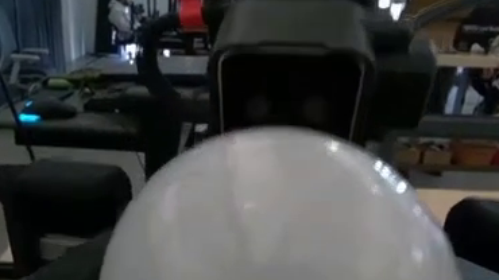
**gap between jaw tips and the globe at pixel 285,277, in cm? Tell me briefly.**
The straight-line distance between the gripper tips and the globe at pixel 285,277 is 4.7 centimeters.

